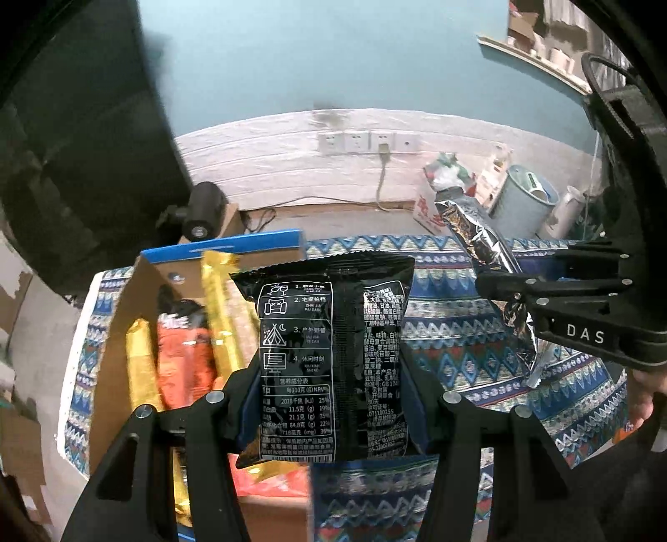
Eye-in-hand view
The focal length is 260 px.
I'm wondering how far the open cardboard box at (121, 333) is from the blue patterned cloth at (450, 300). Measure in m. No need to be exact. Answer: 0.43
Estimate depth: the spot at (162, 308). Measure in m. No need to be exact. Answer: 0.22
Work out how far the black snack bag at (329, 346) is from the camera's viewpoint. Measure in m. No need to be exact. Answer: 0.10
